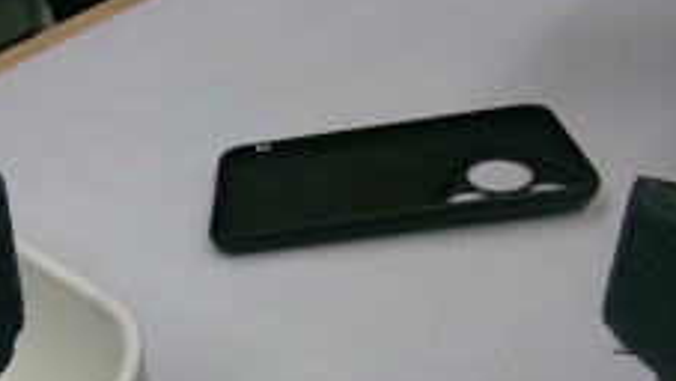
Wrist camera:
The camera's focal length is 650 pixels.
Query: how far apart the case located at (406, 177) and point (1, 93)
A. 469mm
B. 313mm
Result: B.
Query: how far apart point (406, 376) and point (233, 25)
A. 358mm
B. 176mm
Result: A.
Query: how far apart point (543, 263) and point (212, 165)
A. 174mm
B. 99mm
Result: A.
Query: how far apart point (361, 281) and point (293, 293)
A. 28mm
B. 15mm
C. 52mm
Result: A.
Query: the depth at point (212, 165)?
A. 2723mm
B. 1368mm
C. 345mm
D. 687mm
Result: C.
Query: Is the case located at (406, 177) more remote from the camera than point (1, 93)?
A. Yes
B. No
Result: B.
